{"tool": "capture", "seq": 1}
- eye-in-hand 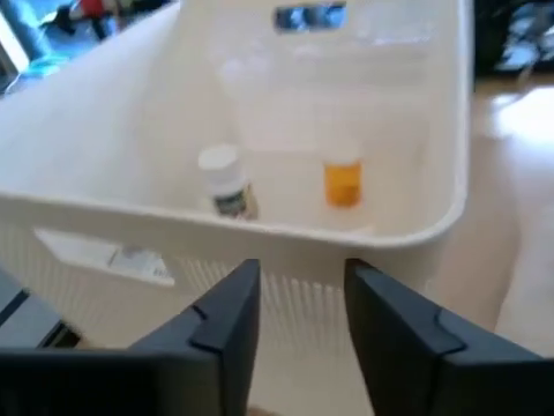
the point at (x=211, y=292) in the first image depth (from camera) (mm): 80
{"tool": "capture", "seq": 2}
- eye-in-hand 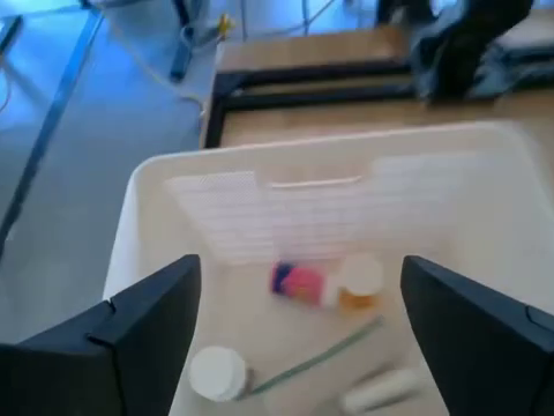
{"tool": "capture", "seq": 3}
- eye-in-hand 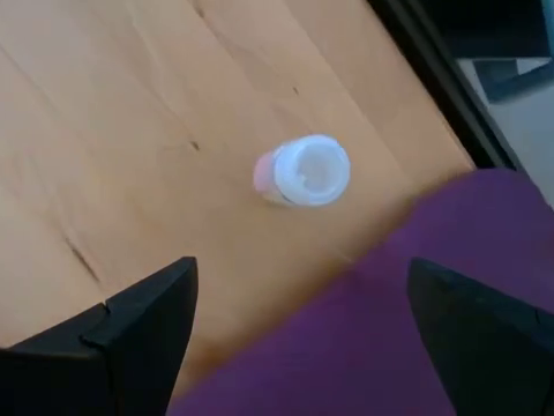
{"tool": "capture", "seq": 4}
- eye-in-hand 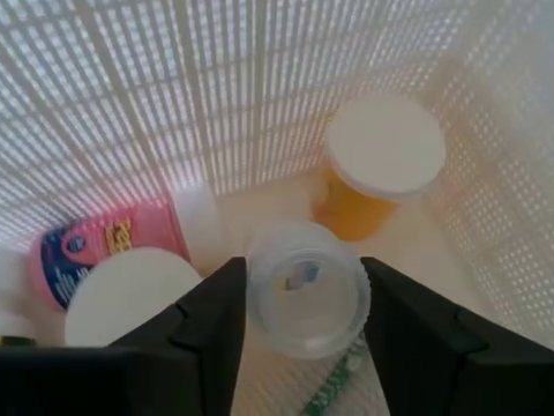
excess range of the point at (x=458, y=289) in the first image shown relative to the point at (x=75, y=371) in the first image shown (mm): 311
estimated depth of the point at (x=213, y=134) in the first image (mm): 486
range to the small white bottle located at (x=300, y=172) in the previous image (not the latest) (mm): 173
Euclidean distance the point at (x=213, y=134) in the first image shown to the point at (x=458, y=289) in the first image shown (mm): 333
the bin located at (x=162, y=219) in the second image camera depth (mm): 326
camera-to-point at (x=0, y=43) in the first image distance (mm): 3377
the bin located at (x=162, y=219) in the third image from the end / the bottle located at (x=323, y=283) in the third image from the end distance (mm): 190
